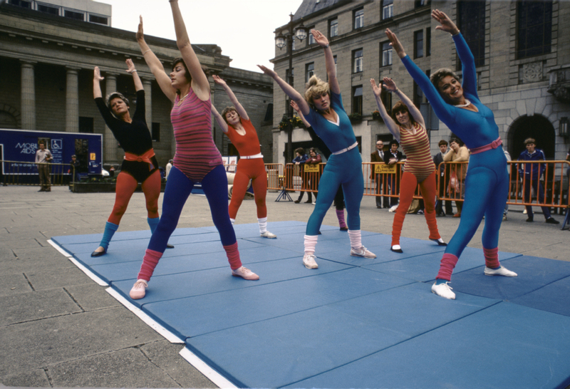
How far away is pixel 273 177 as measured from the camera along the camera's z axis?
1686 cm

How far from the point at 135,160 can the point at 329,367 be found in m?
3.46

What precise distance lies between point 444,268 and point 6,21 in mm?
36983

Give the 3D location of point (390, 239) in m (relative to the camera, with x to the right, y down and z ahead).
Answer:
(1.61, 0.69, 5.95)

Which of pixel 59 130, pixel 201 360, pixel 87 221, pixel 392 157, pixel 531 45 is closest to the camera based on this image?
pixel 201 360

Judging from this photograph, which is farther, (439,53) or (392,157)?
(439,53)

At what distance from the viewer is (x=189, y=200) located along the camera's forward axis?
46.2 ft

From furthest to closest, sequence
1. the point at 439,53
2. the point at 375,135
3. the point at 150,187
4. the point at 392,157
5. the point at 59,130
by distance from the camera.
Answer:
the point at 59,130, the point at 375,135, the point at 439,53, the point at 392,157, the point at 150,187

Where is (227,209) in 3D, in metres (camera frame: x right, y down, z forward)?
(-0.51, 0.14, 3.48)

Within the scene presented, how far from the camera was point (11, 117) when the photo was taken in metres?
33.0

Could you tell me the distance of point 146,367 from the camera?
2.00 meters

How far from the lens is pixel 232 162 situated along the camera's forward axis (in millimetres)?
23328

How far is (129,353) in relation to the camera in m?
2.15

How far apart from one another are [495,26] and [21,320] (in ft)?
72.3

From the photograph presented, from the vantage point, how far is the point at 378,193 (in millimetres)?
11578

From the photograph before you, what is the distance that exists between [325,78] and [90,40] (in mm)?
20258

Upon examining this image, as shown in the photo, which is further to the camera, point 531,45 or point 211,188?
point 531,45

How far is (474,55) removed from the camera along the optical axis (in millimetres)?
19516

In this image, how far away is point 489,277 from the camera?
3.72 metres

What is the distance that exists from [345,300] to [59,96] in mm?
39766

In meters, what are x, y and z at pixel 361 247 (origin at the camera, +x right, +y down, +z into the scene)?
(0.91, 0.63, 4.61)

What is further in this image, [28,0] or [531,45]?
[28,0]

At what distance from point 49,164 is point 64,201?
6205mm
